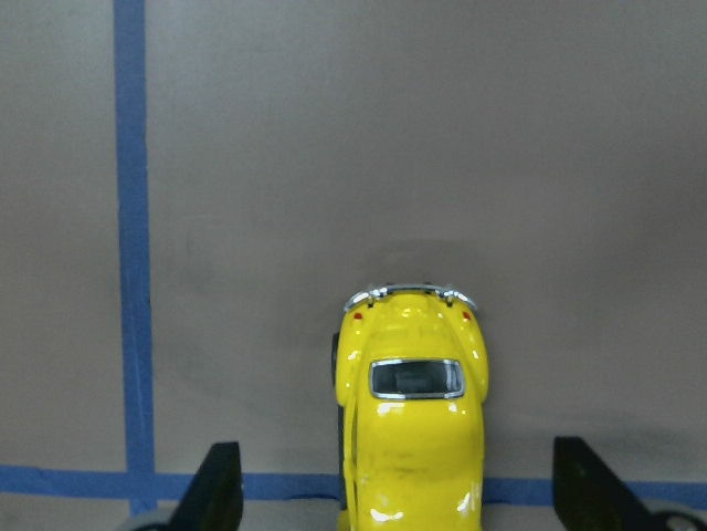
Prompt: Depth of point column 419, row 413 from the viewer (mm)? A rough figure will do.
Response: 142 mm

Prompt: what depth is point column 22, row 92 at
[mm] A rough figure will do.
Response: 168 mm

Prompt: What distance separates point column 398, row 308 from the camera (mm)? A rough figure will do.
Response: 157 mm

Prompt: What's the depth to point column 45, row 116 (mm)? A rough figure will do.
Response: 169 mm

Prompt: Depth estimate for point column 271, row 64, please. [mm] A rough figure will do.
Response: 166 mm

Prompt: Depth to point column 13, row 436, please. [mm] A rough figure will do.
Response: 181 mm

